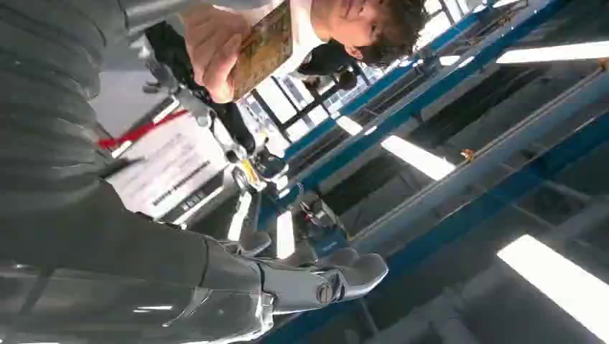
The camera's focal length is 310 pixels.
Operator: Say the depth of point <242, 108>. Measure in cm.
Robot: 201.1 centimeters
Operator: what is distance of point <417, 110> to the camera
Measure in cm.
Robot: 405.8 centimeters
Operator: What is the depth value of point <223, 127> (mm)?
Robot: 1886 millimeters
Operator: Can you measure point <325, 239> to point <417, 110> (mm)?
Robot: 2513 millimeters
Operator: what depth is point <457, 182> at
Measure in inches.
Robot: 94.2 inches
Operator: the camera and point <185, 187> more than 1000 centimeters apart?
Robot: No
